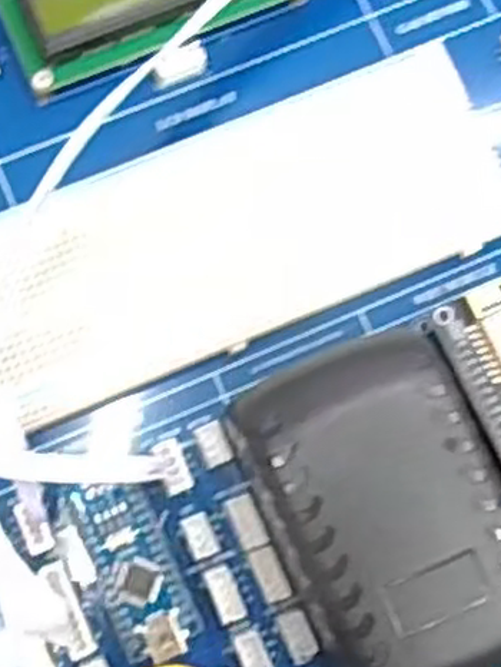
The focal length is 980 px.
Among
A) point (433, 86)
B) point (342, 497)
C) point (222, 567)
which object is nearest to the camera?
point (342, 497)

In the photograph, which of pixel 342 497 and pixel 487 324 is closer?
pixel 342 497

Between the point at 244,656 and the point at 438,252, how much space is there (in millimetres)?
115

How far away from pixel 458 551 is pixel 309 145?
112mm

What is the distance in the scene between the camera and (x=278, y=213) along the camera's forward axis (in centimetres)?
26.3

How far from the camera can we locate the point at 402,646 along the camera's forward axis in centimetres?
21.2

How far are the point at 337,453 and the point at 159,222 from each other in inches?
3.15

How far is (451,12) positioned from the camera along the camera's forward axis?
0.920ft

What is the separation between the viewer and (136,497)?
23.4cm

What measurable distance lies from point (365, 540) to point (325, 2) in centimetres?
15.1

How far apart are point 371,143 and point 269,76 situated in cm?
3.4

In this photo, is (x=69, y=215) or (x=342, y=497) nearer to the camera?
(x=342, y=497)

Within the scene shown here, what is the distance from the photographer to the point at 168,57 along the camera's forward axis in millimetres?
262

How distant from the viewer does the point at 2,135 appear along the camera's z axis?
259mm

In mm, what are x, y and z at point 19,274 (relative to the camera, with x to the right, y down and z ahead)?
(-58, -15, 241)

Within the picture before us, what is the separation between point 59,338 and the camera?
247 millimetres

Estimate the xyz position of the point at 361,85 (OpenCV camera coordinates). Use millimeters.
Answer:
(29, -66, 264)

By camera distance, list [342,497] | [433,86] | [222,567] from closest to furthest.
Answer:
[342,497], [222,567], [433,86]

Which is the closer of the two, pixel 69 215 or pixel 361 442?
pixel 361 442

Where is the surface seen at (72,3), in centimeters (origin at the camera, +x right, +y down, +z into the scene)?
(-4.7, -8.6, 25.1)

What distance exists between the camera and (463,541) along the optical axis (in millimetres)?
217

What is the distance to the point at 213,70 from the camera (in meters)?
0.267
